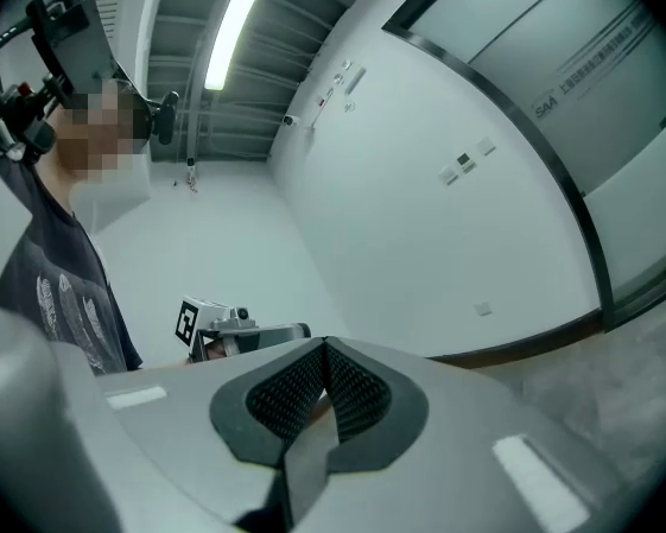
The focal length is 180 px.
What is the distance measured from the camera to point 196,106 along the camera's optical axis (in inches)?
42.99

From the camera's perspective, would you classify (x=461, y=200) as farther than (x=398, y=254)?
No

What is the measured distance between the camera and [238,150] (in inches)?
77.55

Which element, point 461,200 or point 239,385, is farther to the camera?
point 461,200

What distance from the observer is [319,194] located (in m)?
1.811

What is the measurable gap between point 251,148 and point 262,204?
0.924 meters

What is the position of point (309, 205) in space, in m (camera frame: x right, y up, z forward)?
(-0.275, 0.703, 1.994)

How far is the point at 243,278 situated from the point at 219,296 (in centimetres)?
29.3

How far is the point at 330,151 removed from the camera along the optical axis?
1535 mm

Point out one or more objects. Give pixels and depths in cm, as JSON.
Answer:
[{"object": "white wall", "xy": [424, 223], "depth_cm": 118.1}]

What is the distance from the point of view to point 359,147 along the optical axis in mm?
1320

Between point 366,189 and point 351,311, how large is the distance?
131.0 centimetres

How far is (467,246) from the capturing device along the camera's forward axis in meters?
1.022

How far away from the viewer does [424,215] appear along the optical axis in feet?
3.805

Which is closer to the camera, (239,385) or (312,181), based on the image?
(239,385)

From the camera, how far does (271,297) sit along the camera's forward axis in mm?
1742

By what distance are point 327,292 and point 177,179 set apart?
2239mm

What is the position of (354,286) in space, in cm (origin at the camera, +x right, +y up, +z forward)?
(22.3, -21.2, 187.2)
